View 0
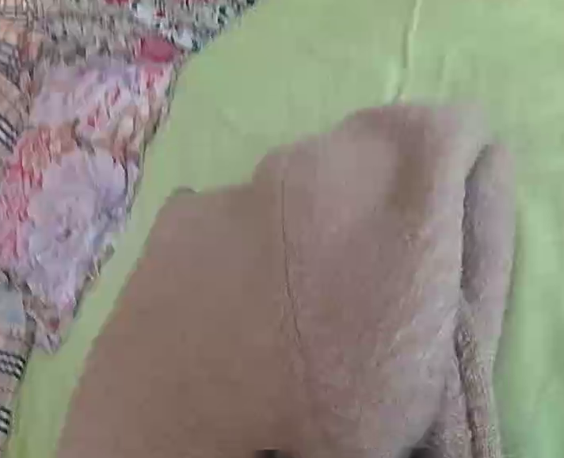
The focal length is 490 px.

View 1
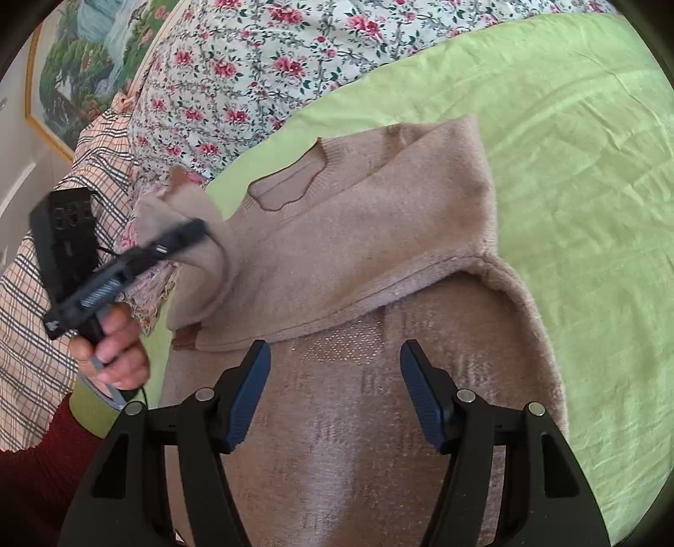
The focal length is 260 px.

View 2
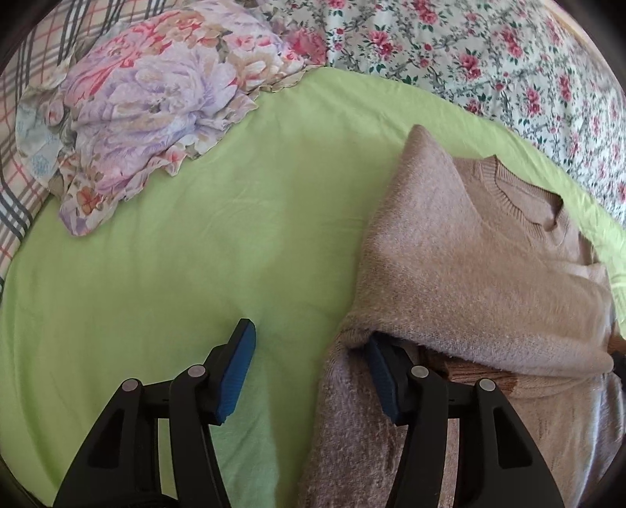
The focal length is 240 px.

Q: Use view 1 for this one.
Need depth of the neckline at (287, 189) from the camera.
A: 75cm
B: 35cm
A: B
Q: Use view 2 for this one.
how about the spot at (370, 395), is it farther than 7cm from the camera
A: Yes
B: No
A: A
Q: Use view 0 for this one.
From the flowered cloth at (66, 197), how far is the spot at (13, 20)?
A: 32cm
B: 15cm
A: A
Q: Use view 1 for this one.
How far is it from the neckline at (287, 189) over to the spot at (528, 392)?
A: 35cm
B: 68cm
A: A
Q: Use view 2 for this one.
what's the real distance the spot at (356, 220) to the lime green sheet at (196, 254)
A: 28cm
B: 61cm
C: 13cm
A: C
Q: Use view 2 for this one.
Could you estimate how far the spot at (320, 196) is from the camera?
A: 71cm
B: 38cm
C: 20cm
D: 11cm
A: C
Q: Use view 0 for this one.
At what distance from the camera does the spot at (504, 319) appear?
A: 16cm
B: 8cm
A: A
